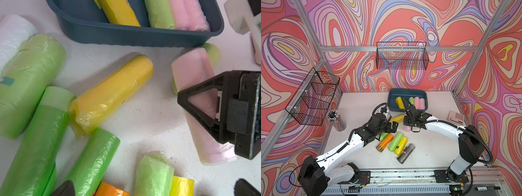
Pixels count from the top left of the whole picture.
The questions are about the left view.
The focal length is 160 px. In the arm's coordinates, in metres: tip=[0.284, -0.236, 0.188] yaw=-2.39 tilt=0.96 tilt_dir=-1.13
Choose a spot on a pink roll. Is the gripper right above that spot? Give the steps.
Pink roll: at (193, 74)
Spot straight below the gripper: (110, 182)
Offset right in the picture ≈ 0.072 m
Offset up in the picture ≈ 0.115 m
Picture right, in the arm's axes = (cos(yaw), sin(yaw)) = (cos(-2.39), sin(-2.39)) = (-0.731, -0.683)
Picture up, in the arm's axes = (-sin(yaw), cos(yaw)) = (0.683, -0.731)
Move = offset right * picture right + offset up * picture up = 0.072 * (-0.731, -0.683) + 0.115 * (0.683, -0.731) = (0.026, -0.133) m
Goal = tip + move = (0.284, -0.236) + (0.026, -0.133) = (0.310, -0.369) m
Distance to move = sqrt(0.026^2 + (-0.133)^2) = 0.136 m
Lined up (within 0.02 m)? 0.136 >= 0.02, so no
